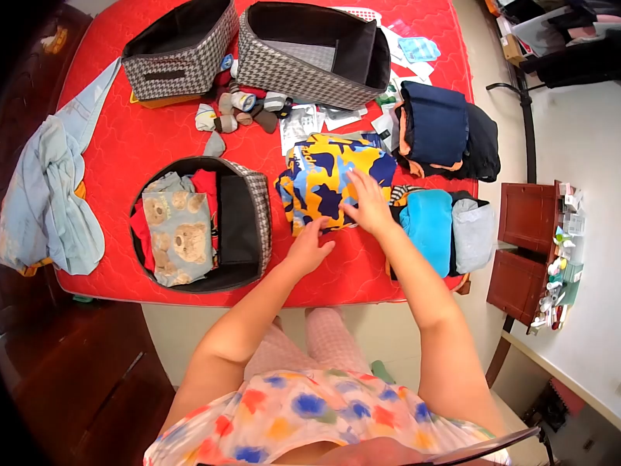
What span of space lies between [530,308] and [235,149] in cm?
165.2

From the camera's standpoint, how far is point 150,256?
2.060ft

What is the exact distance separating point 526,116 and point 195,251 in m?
2.14

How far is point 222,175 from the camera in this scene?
730 mm

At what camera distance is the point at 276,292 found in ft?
1.39

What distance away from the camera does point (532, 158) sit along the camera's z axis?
1.10m

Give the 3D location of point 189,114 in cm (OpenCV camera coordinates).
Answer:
(-43.0, -40.9, 67.5)

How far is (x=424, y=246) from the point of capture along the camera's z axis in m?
0.67

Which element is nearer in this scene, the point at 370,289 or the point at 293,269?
the point at 293,269

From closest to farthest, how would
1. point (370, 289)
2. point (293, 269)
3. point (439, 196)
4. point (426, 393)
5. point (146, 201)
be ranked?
point (426, 393) < point (293, 269) < point (146, 201) < point (439, 196) < point (370, 289)

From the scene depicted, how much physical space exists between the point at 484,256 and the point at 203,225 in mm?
953

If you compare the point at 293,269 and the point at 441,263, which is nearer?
the point at 293,269

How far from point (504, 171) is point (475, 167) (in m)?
0.92

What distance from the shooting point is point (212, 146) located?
68.7cm

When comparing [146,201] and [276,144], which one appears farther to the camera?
[276,144]

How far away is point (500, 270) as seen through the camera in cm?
119.1

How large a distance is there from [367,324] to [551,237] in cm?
121.2

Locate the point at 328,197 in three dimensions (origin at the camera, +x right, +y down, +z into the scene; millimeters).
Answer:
(45, -93, 614)

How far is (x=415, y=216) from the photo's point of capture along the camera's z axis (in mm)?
676

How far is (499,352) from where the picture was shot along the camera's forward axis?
1387mm

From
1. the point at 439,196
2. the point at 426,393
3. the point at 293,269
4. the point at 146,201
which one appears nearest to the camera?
the point at 426,393

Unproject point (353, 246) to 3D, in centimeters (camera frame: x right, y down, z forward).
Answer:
(14.8, 4.5, 80.9)

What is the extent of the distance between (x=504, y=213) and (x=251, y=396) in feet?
5.38
